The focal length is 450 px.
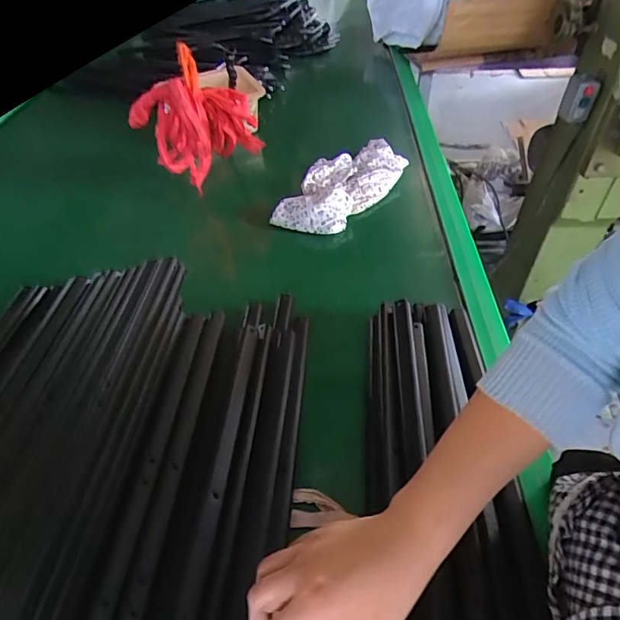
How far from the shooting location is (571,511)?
35.5 centimetres

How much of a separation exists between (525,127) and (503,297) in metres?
1.416

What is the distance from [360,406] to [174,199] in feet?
1.749

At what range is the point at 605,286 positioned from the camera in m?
0.285

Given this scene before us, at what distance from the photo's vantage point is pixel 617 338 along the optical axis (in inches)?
11.27

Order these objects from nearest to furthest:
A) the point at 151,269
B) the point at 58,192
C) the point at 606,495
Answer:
the point at 606,495, the point at 151,269, the point at 58,192

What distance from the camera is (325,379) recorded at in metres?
0.558

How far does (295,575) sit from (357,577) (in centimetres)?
4.7

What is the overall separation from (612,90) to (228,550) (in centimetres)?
104.2

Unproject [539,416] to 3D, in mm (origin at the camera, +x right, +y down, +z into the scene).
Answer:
(163, 76, 319)

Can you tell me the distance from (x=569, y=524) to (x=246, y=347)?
0.355 metres

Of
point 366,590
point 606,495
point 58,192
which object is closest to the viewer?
point 366,590

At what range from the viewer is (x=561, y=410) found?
1.048ft

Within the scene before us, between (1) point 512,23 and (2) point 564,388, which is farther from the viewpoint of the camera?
(1) point 512,23

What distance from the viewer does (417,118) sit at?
88.1cm

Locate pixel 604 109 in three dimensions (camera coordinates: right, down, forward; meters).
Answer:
(0.599, -0.407, 0.911)

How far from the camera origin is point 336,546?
322 mm

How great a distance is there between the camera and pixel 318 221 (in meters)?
0.736

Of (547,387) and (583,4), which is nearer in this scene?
(547,387)

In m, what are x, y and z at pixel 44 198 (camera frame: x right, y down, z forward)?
(-0.479, -0.201, 0.814)

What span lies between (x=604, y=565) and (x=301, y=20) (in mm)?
1308

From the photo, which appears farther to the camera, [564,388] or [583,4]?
[583,4]

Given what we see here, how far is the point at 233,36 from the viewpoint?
1.360 metres
